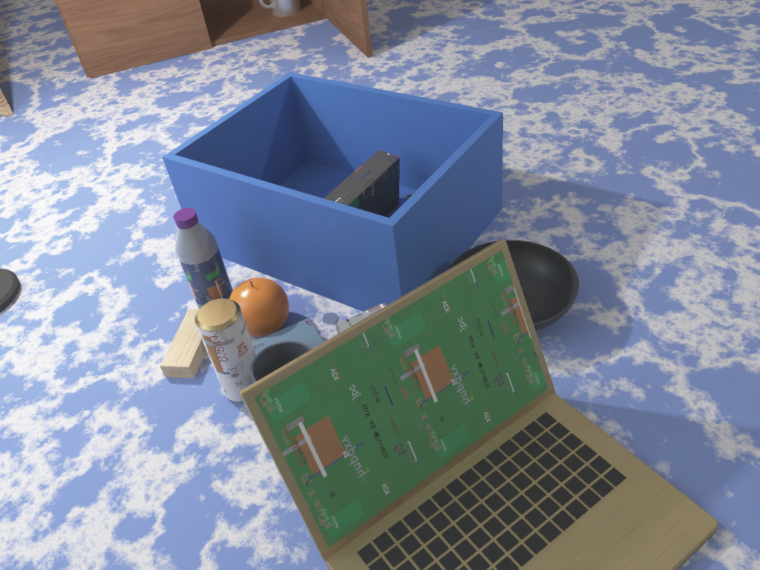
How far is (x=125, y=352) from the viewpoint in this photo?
0.94 metres

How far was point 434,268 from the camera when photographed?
0.94 metres

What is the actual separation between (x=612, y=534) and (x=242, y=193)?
61.9 centimetres

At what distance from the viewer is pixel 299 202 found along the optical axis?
0.87 metres

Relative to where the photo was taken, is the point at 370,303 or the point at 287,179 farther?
the point at 287,179

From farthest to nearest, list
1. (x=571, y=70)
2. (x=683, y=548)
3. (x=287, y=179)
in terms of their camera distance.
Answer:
(x=571, y=70)
(x=287, y=179)
(x=683, y=548)

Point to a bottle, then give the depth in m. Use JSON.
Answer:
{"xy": [200, 259], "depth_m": 0.911}

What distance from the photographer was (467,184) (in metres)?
0.95

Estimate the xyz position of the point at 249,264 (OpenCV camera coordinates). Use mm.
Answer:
(-201, -31, 1037)

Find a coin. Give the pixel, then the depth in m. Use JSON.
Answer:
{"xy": [330, 318], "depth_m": 0.937}

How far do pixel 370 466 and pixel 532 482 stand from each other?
0.563 feet

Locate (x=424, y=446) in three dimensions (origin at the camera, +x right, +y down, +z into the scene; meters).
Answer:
(0.047, 0.169, 0.707)

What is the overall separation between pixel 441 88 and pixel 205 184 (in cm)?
65.7

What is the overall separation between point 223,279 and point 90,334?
0.21m

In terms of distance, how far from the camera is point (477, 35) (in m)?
1.62

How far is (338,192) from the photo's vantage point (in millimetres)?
996

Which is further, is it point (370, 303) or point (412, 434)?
point (370, 303)

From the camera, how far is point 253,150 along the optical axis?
1.13 m

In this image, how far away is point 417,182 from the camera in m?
1.14
